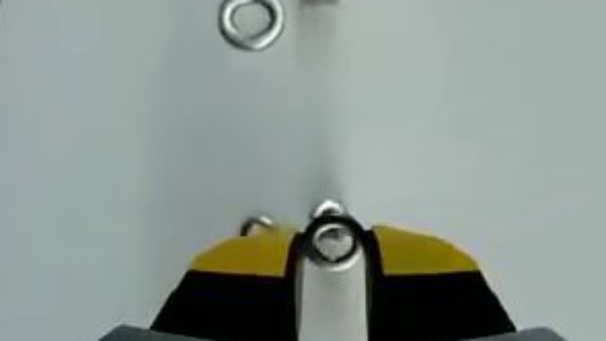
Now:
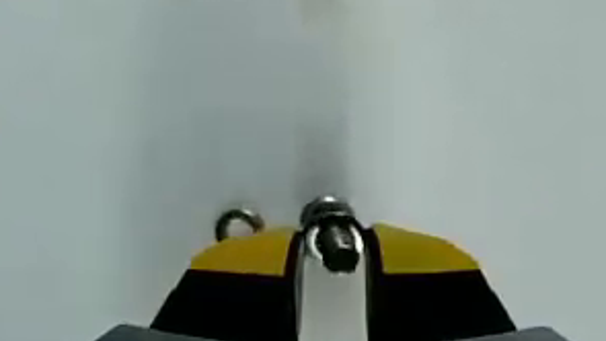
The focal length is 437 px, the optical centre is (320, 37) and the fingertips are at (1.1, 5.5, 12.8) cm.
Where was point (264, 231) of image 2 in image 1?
[273, 235]
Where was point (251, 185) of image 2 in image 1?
[263, 201]
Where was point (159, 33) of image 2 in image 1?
[184, 83]
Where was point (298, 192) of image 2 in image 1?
[305, 206]
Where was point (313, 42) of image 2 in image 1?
[310, 86]
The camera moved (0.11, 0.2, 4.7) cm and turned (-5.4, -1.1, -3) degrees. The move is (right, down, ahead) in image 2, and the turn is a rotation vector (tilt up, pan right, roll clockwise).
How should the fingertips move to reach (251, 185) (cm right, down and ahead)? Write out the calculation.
In image 1: (263, 201)
Lens distortion: too large to triangulate
Depth by eye ≈ 16.1 cm
Right of the camera ≈ -2.7 cm
Down from the camera ≈ 5.8 cm
From the fingertips = (right, down, depth) − fingertips = (-2.7, 5.8, 16.1) − (1.1, 5.5, 12.8) = (-3.8, 0.3, 3.3) cm
Would the fingertips close on that exact spot? no
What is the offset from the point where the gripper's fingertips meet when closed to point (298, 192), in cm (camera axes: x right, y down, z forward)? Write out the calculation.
In image 1: (305, 206)
Lens distortion: too large to triangulate
Depth by eye ≈ 16.1 cm
Right of the camera ≈ -0.8 cm
Down from the camera ≈ 6.0 cm
From the fingertips = (right, down, depth) − fingertips = (-0.8, 6.0, 16.1) − (1.1, 5.5, 12.8) = (-1.9, 0.5, 3.3) cm
Would the fingertips close on that exact spot? no
